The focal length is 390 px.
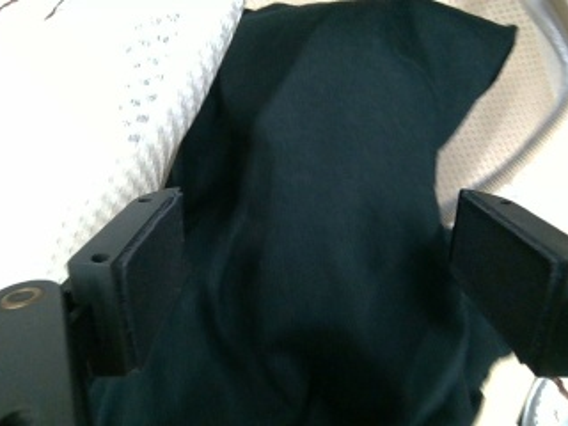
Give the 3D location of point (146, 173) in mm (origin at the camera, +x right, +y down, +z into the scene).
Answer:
(-53, -15, 149)

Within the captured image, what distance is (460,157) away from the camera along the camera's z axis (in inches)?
7.65

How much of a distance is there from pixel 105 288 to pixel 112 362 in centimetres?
1.5

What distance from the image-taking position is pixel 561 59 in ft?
0.677

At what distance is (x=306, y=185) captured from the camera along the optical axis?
108 millimetres

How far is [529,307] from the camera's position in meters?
0.074

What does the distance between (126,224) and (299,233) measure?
1.70 inches

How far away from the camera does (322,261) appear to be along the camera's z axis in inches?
3.98

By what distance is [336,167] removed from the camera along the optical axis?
0.359 ft

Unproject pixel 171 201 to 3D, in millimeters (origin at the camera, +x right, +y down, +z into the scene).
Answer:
(-28, -3, 97)

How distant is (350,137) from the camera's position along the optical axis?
0.113m

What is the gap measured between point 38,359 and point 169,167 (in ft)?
0.348

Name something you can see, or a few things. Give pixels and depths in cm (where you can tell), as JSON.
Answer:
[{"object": "black garment", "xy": [334, 178], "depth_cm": 10.8}, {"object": "mesh", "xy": [50, 134]}]

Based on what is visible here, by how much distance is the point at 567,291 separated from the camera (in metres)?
0.068
